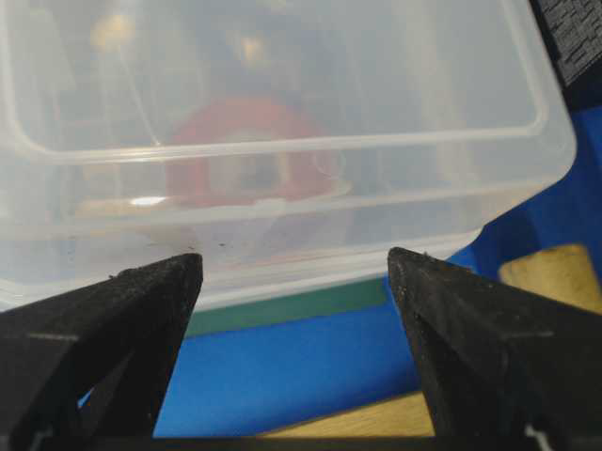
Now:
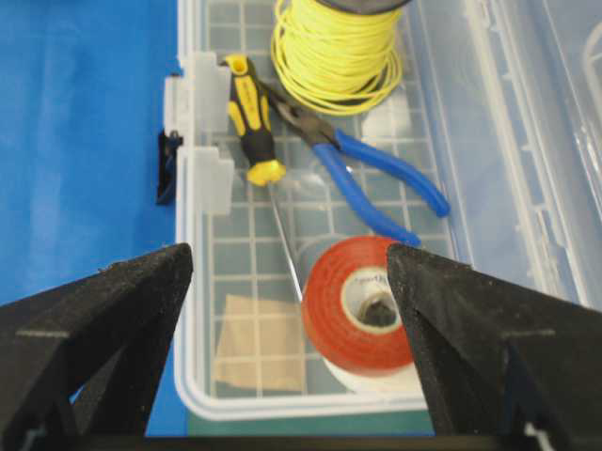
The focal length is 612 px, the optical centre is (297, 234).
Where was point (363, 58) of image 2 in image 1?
out of view
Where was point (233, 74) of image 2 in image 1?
out of view
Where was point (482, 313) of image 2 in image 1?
on the gripper
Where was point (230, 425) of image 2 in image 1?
hidden
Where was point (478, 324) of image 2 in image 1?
on the gripper
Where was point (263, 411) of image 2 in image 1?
hidden
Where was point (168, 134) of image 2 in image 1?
out of view
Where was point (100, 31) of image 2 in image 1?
out of view
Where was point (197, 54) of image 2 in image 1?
out of view
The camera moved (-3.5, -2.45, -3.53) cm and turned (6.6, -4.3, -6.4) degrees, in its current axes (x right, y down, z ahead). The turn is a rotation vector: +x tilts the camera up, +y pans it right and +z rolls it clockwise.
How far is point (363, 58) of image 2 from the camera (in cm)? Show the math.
Match in image 1: out of view, so can't triangulate
Depth ~ 38.9 cm
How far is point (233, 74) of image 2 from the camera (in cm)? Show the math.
Match in image 1: out of view, so can't triangulate
Depth ~ 39.1 cm
